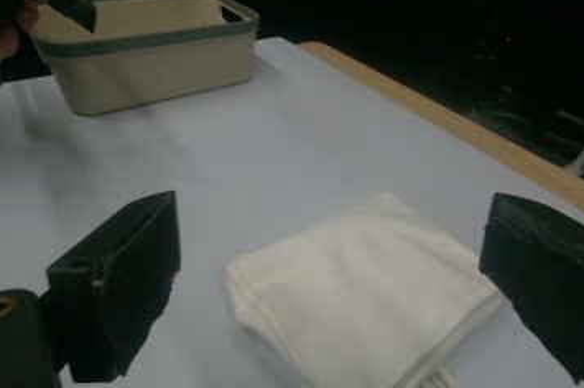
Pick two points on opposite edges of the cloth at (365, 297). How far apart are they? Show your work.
Real size ≈ 12.7 cm
Opposite edges: (300, 232), (436, 368)
Size in the image = √((436 - 300)² + (368 - 232)²) = 192 px
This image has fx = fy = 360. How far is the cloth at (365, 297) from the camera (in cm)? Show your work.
Distance = focal length · real size / size in the image = 360 · 12.7 / 192 = 23.8 cm
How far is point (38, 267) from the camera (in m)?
0.270
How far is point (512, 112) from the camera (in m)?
1.833
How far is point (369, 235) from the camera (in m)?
0.281
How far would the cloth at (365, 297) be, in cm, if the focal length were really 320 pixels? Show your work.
Distance = focal length · real size / size in the image = 320 · 12.7 / 192 = 21.2 cm
